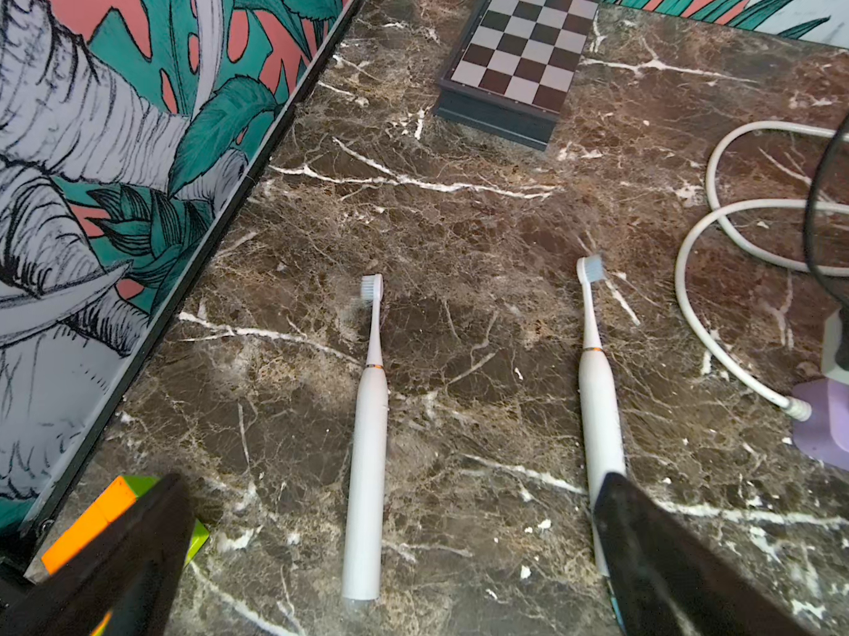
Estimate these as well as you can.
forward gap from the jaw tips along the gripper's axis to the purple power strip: 13.2 centimetres
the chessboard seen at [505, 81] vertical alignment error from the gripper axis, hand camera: 5.0 centimetres up
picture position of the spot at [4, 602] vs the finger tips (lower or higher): lower
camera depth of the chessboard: 41.4 centimetres
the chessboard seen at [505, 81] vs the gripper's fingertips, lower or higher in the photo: higher
